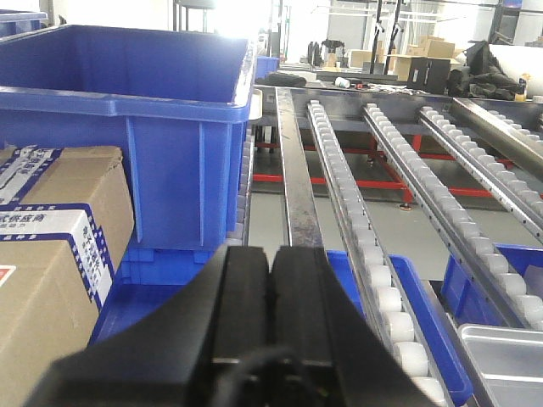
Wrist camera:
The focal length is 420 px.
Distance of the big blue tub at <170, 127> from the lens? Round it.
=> 0.38 m.
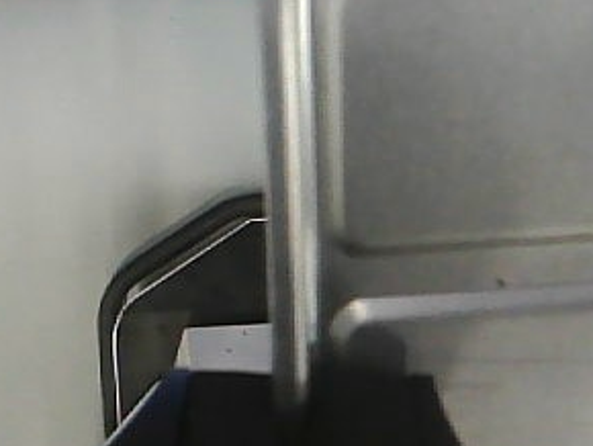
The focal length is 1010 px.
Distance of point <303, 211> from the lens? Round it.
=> 0.12 m.
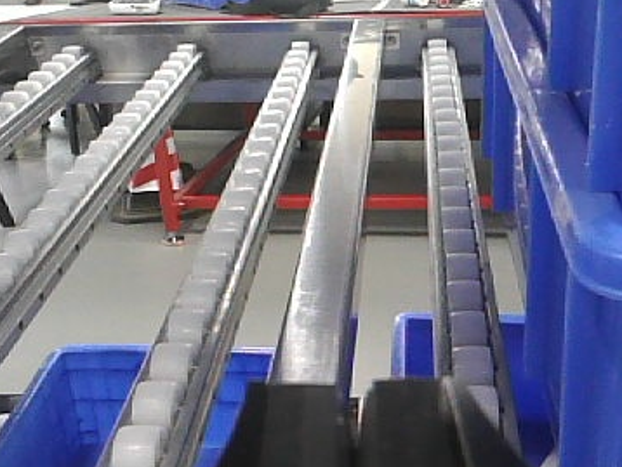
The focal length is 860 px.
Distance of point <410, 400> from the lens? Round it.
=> 0.11 m.
